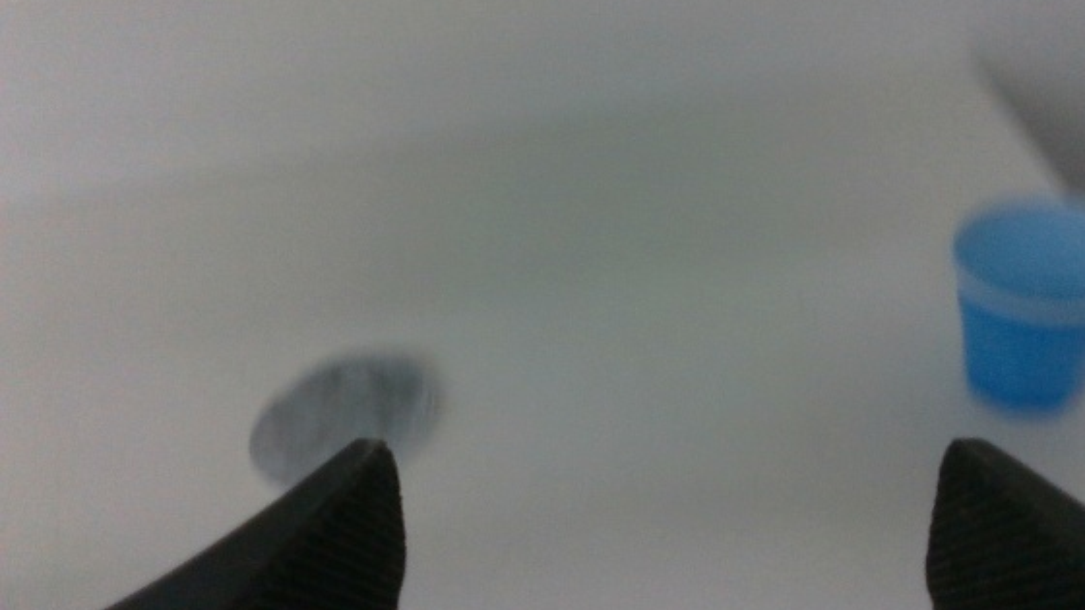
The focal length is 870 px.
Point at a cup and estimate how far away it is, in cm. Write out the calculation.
Pixel: (1053, 254)
Edges: (1053, 196), (1053, 411)
Apparent size = 411 - 196 = 215 px
Real size: about 8.7 cm
Depth = focal length * real size / apparent size = 870 * 8.7 / 215 = 35.2 cm
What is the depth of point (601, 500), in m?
0.369
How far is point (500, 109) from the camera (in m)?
0.618
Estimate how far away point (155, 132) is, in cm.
62.2
